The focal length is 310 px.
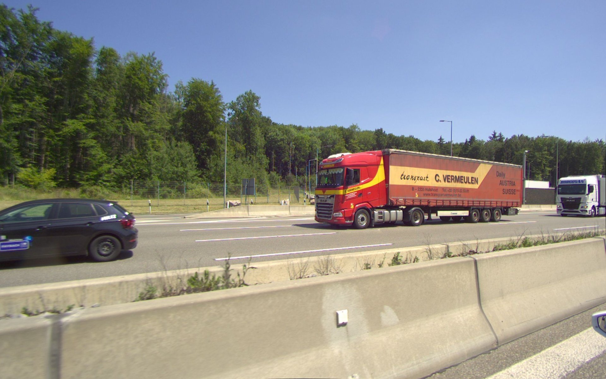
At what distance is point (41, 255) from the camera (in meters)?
7.71

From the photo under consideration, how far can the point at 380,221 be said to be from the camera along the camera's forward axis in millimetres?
16113

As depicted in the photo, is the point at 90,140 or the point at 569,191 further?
the point at 90,140

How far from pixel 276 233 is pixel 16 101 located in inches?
1958

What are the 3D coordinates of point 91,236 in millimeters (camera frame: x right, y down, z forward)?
(-4873, 970, 7087)

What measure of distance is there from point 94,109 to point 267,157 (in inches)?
1447

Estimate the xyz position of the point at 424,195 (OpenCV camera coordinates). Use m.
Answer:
(6.88, 0.22, 17.92)

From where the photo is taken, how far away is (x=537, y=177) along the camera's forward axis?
200 feet

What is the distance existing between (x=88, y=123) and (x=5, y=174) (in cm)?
1675

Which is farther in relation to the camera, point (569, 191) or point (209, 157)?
point (209, 157)

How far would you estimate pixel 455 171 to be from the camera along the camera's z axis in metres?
19.5

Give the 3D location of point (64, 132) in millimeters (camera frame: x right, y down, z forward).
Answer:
(-34121, -8081, 44022)

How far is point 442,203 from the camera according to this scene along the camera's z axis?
63.7 ft

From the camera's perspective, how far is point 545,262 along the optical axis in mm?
4099

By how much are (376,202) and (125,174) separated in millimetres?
36889

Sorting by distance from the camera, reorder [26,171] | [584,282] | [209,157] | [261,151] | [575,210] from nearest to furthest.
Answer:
[584,282] → [575,210] → [26,171] → [209,157] → [261,151]

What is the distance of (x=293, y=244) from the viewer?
384 inches

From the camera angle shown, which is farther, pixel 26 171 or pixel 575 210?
pixel 26 171

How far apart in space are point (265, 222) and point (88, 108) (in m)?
41.2

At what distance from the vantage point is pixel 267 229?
1389cm

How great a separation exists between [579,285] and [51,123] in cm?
6353

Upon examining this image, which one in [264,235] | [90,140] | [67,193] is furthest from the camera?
[90,140]

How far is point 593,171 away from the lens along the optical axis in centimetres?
3134
